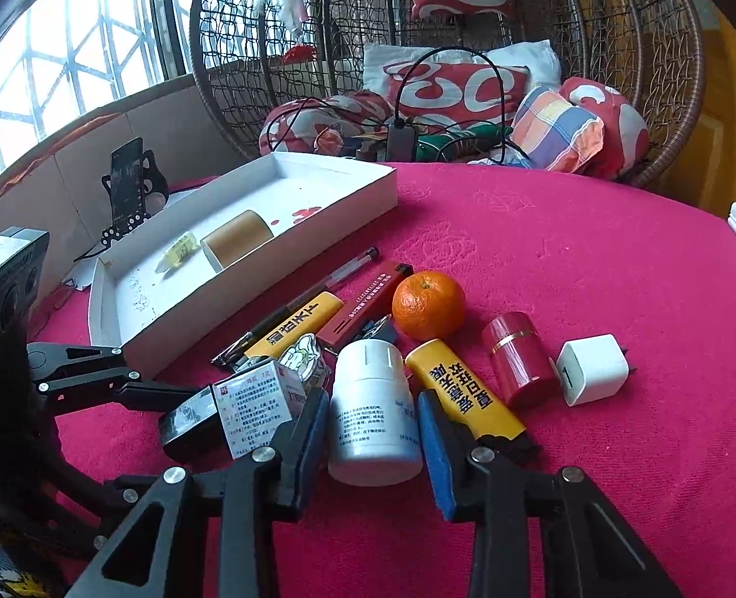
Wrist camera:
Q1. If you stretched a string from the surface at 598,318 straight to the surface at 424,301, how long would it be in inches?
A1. 4.5 inches

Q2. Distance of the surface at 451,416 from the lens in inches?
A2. 4.8 inches

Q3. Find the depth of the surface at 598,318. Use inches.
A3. 6.0 inches

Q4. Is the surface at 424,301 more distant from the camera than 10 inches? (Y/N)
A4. N

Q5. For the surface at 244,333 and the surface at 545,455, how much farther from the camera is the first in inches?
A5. 3.1 inches

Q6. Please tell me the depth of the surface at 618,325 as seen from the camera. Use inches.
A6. 5.7 inches

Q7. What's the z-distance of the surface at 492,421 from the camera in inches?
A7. 4.5 inches

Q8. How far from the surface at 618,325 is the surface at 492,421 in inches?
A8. 4.5 inches

